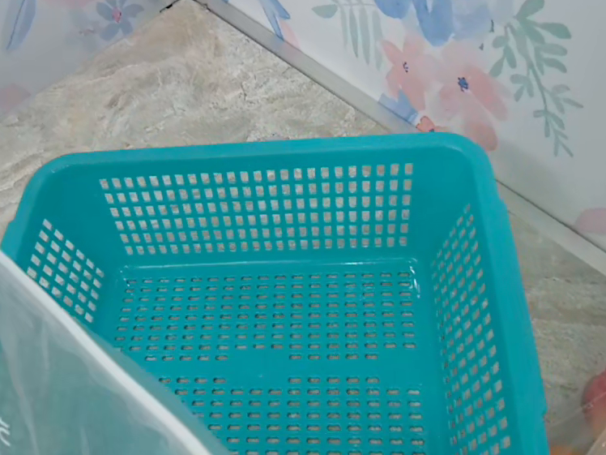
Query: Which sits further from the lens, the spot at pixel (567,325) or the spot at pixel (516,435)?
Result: spot at pixel (567,325)
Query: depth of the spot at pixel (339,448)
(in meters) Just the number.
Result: 0.392
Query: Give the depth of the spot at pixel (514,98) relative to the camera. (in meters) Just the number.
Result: 0.486
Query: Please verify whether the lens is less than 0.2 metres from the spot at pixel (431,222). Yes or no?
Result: no
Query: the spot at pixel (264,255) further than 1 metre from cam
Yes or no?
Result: no
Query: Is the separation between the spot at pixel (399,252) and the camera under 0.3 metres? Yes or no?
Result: no
